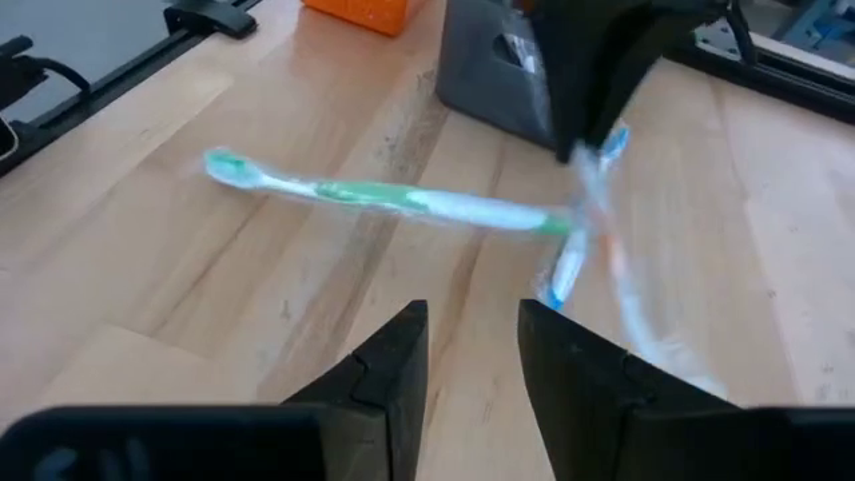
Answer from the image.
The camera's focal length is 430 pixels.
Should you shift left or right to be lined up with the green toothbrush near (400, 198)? Left.
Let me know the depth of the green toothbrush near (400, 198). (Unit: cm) ~24.3 centimeters.
